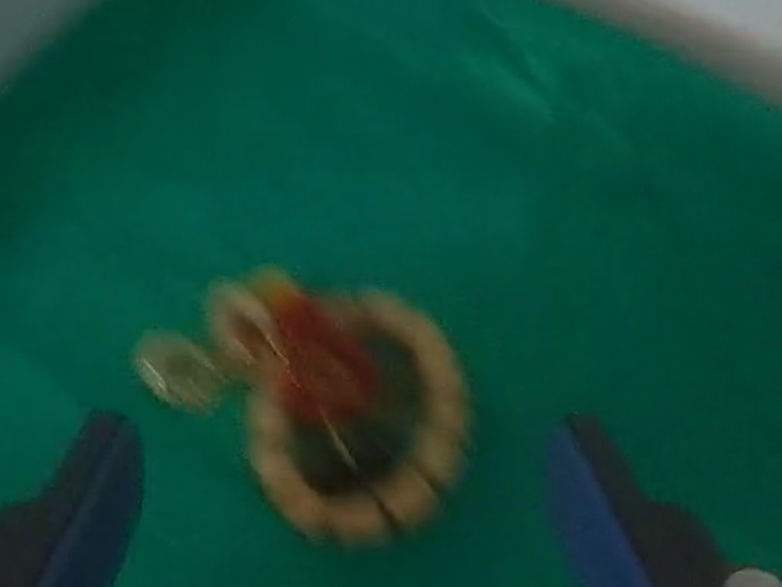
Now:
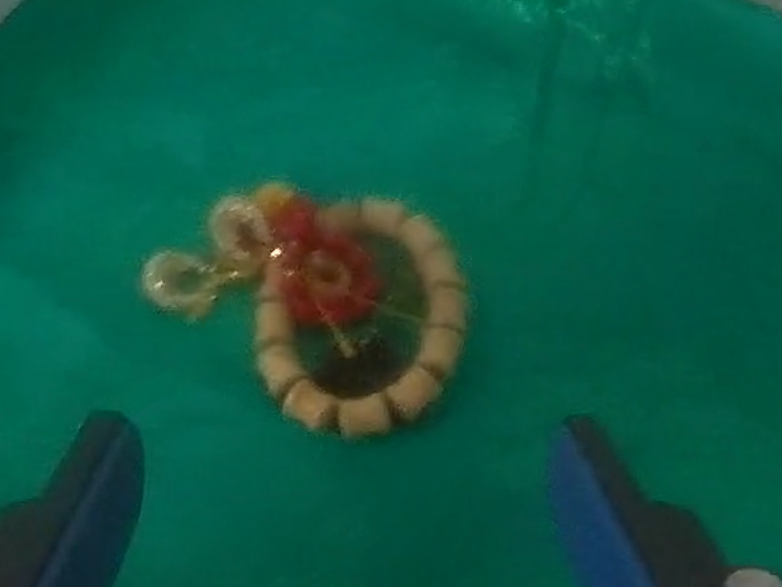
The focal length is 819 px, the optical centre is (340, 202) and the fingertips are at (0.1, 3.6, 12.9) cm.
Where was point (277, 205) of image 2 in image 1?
[277, 294]
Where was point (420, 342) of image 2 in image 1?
[421, 449]
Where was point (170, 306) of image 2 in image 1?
[165, 395]
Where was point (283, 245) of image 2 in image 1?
[282, 337]
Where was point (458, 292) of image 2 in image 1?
[460, 399]
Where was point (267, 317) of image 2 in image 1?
[264, 413]
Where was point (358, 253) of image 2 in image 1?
[358, 349]
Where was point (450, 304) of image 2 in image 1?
[451, 410]
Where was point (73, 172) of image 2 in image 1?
[72, 244]
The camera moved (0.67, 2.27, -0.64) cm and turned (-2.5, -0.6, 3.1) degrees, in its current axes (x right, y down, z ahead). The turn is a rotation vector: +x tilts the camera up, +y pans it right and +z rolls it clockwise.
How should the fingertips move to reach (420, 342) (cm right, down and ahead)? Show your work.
Match in image 1: (421, 449)
Lens distortion: too large to triangulate
Estimated depth ~ 28.3 cm
Right of the camera = (x - centre x) * depth / focal length = (420 - 340) * 28.3 / 819 = 2.8 cm
Down from the camera = (y - centre y) * depth / focal length = (342 - 202) * 28.3 / 819 = 4.8 cm
From the fingertips = (right, down, depth) - fingertips = (2.8, 4.8, 28.3) - (0.1, 3.6, 12.9) = (2.7, 1.2, 15.4) cm
Would closing now pinch that exact spot? no
